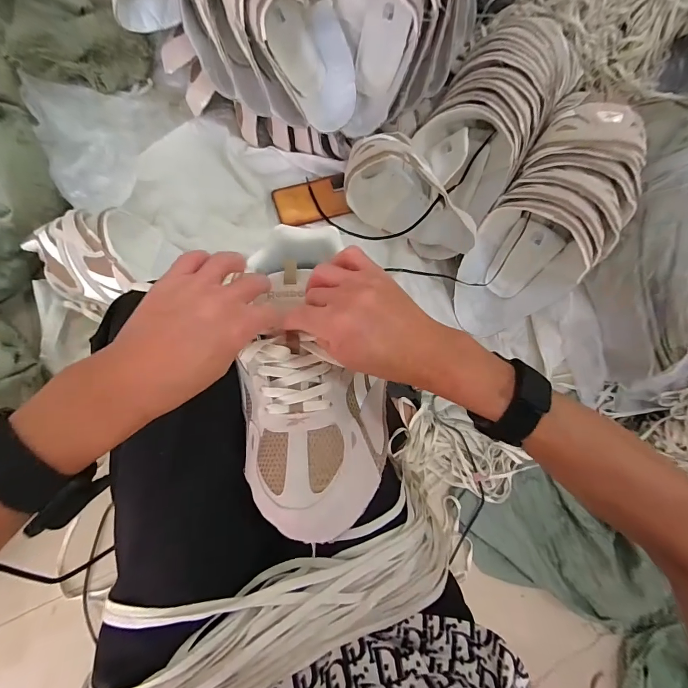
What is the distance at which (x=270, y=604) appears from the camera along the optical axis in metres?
0.31

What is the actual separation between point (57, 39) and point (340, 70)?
18.50 inches

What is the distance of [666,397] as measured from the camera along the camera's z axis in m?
0.70

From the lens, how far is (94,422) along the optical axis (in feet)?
0.65

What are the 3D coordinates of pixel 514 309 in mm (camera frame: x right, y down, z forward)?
(319, -65, 698)

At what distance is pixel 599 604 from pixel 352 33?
3.565 feet

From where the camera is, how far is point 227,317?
0.24 meters

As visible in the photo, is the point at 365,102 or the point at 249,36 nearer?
the point at 249,36

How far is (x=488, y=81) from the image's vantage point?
2.018 feet

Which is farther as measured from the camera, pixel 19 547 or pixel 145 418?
pixel 19 547

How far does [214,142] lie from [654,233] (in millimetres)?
761

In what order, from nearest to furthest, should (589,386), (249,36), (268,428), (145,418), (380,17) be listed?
(145,418) → (268,428) → (249,36) → (380,17) → (589,386)

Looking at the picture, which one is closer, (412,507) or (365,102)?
(412,507)

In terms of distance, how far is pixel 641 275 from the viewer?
0.63 meters

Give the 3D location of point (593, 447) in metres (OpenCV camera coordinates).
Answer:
(0.159, 0.066, 0.237)

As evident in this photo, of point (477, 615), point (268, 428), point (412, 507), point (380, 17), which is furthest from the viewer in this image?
point (477, 615)

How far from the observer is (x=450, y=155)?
664 mm

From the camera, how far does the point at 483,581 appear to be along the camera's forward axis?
0.70 meters

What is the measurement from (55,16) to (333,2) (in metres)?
0.46

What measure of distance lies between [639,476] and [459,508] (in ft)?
1.70

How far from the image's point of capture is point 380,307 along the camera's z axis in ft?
0.82

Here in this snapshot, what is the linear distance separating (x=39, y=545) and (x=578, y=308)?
1.03m

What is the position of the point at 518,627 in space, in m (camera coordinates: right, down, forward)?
(0.334, 0.542, 0.714)
